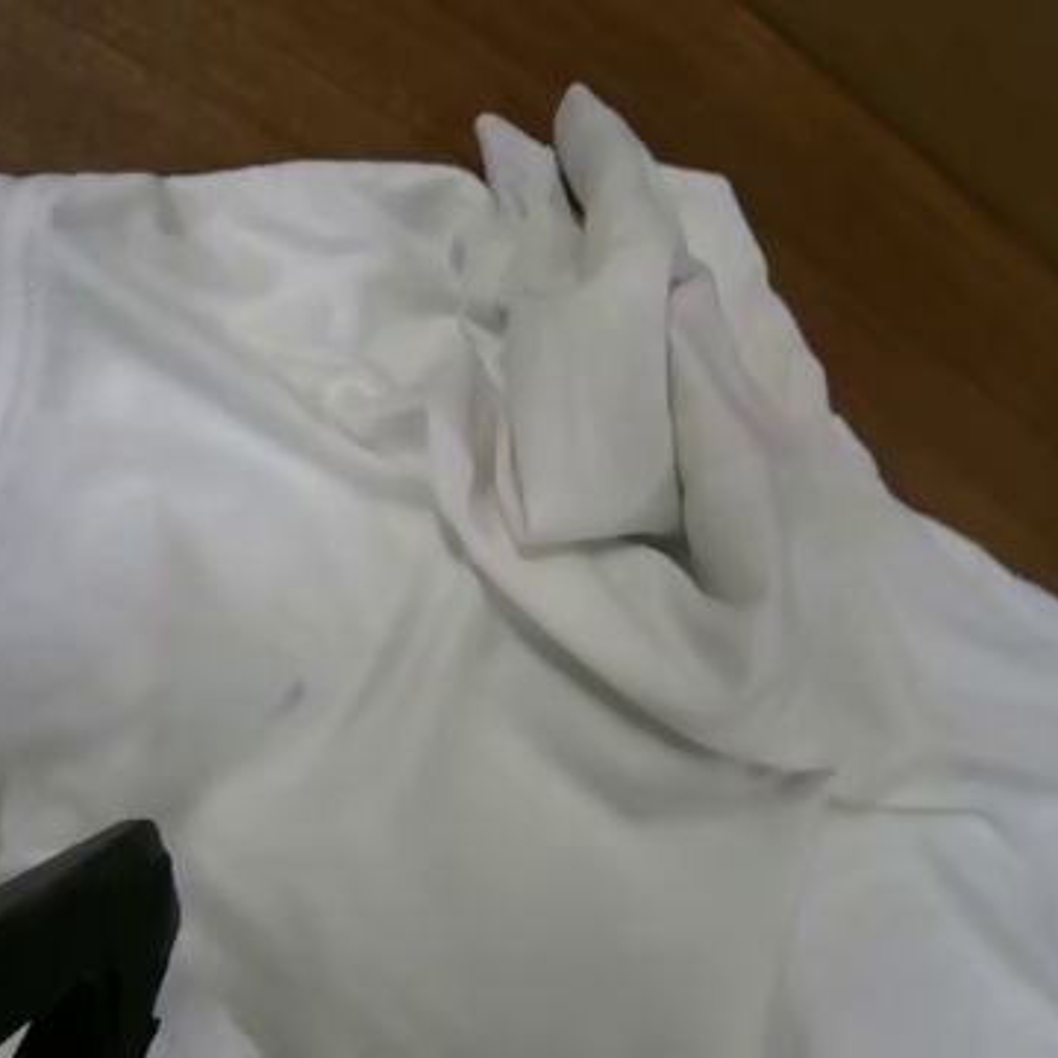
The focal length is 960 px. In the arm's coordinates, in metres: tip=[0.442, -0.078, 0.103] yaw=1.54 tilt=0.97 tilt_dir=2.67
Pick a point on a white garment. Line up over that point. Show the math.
White garment: pixel (389, 562)
Where the gripper would land: (329, 888)
Gap right in the picture ~ 0.004 m
Gap up in the picture ~ 0.068 m
Picture right, in the arm's axes = (cos(yaw), sin(yaw)) = (cos(1.54), sin(1.54)) = (0.031, 1.000)
Picture up, in the arm's axes = (-sin(yaw), cos(yaw)) = (-1.000, 0.031)
Move = gap right * picture right + gap up * picture up = 0.004 * (0.031, 1.000) + 0.068 * (-1.000, 0.031) = (-0.068, 0.006) m
Target = tip + move = (0.442, -0.078) + (-0.068, 0.006) = (0.374, -0.072) m
Length of the move = sqrt((-0.068)**2 + 0.006**2) = 0.068 m
Lined up before moving (within 0.02 m)? 0.068 >= 0.02, so no
